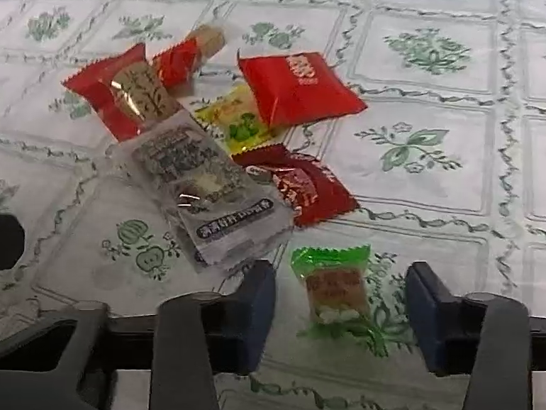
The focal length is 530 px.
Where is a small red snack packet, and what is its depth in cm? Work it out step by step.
Location: (295, 89)
Edge pixels: (300, 53), (304, 123)
Apparent size = sqrt((304 - 300)**2 + (123 - 53)**2) = 70 px
Actual size ~ 3.7 cm
Distance from the camera = focal length * actual size / apparent size = 530 * 3.7 / 70 = 28.0 cm
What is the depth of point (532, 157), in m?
0.253
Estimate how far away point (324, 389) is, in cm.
17.3
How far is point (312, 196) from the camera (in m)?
0.232
